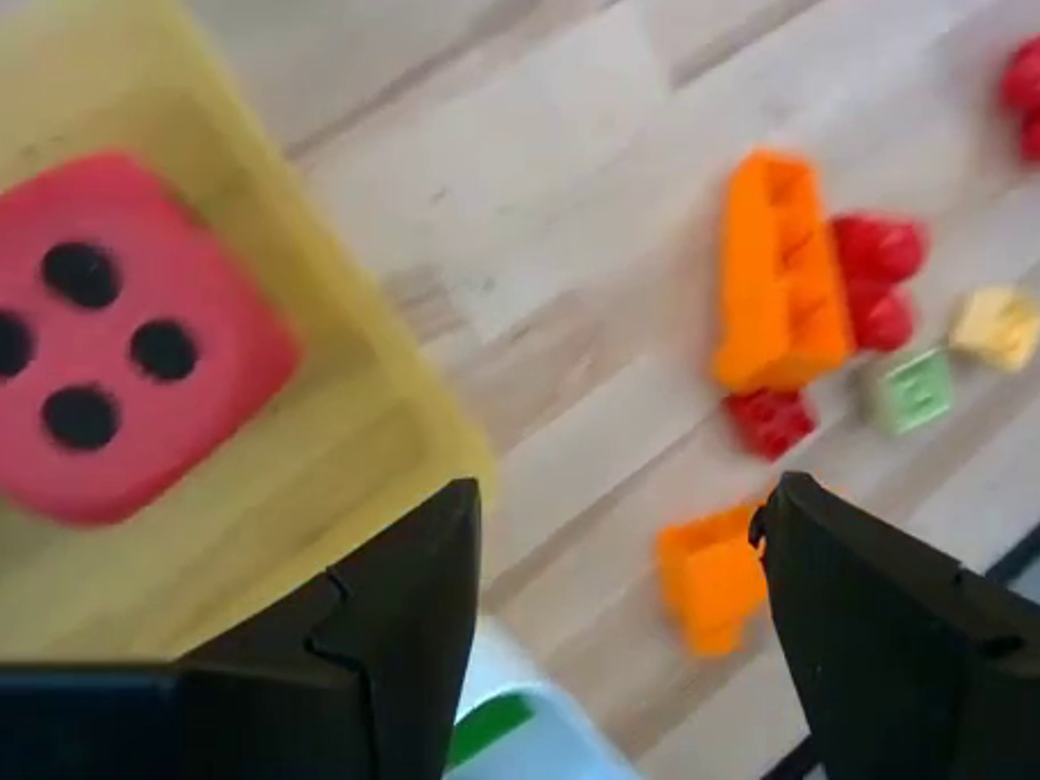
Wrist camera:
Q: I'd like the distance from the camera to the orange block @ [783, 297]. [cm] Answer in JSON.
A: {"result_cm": 28.6}
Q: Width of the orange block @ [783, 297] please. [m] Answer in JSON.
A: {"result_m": 0.047}
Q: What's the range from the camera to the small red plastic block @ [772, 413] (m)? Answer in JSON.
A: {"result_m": 0.328}
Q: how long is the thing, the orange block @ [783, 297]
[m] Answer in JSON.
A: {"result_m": 0.100}
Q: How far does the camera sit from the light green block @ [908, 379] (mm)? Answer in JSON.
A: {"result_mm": 352}
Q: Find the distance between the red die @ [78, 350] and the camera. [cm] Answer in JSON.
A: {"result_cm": 18.1}
